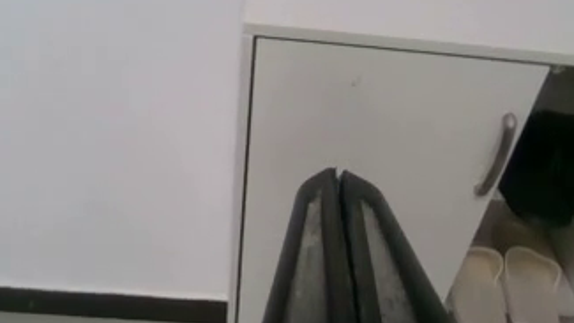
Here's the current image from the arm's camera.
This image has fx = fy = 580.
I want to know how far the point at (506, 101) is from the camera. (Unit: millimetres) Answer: 352 mm from the camera.
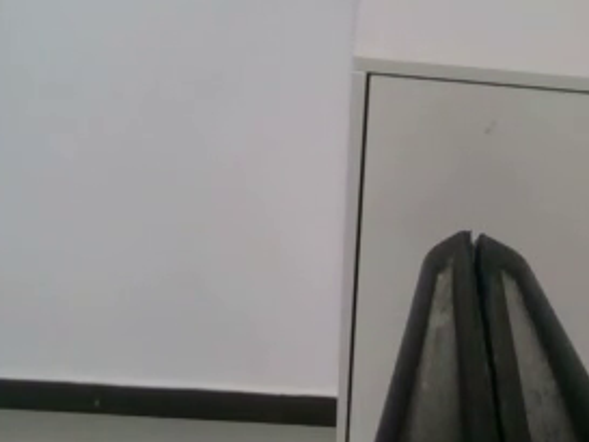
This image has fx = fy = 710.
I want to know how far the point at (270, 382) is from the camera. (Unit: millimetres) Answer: 765 mm from the camera.
